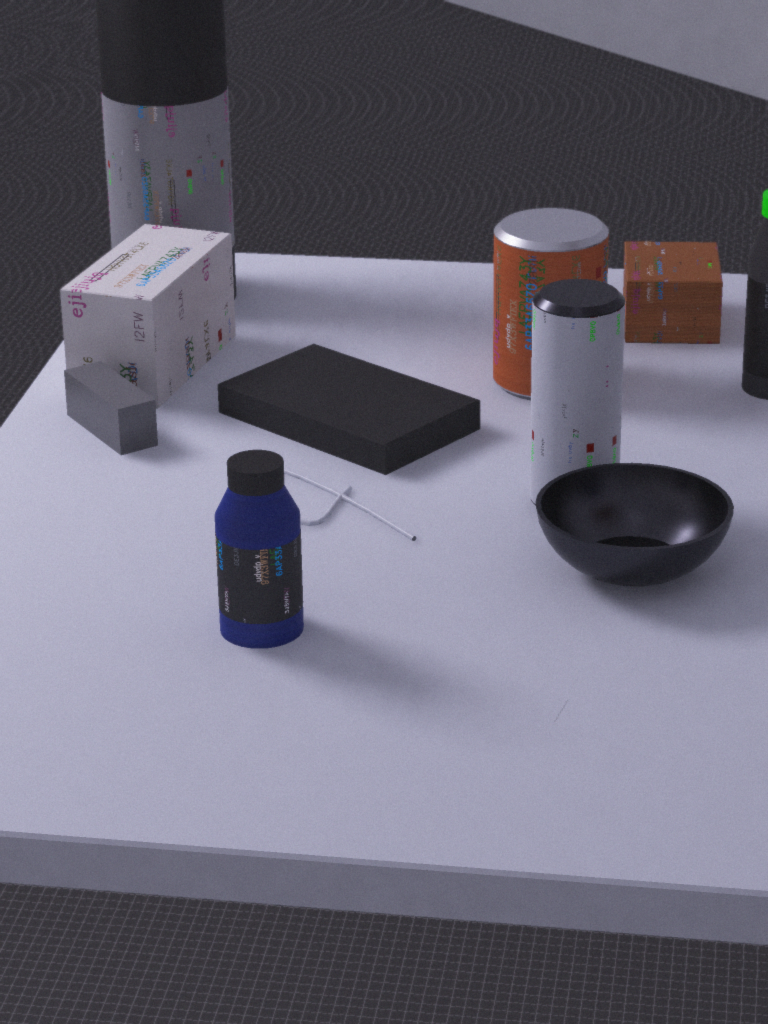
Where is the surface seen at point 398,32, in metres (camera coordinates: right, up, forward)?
(0.034, 1.120, 5.727)

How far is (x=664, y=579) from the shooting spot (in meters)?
1.348

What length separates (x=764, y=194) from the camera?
1557 millimetres

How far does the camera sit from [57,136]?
504.4cm

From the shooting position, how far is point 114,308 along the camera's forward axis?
5.170 ft

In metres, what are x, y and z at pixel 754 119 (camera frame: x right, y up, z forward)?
(0.768, 0.814, 5.083)

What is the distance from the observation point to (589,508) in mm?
1417

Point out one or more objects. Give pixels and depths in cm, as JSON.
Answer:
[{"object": "can", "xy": [575, 378], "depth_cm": 140.0}, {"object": "bottle", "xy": [258, 554], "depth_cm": 128.5}]

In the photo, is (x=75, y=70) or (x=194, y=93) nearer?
(x=194, y=93)

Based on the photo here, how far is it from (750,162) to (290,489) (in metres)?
3.499

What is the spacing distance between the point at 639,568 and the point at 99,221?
11.011 feet

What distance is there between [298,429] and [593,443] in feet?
0.702

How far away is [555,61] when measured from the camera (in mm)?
5490

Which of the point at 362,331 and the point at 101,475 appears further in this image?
the point at 362,331

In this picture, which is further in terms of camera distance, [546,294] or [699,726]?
[546,294]

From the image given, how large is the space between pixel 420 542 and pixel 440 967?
1.178 metres

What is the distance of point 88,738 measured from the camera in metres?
1.231

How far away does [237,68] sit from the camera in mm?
5475
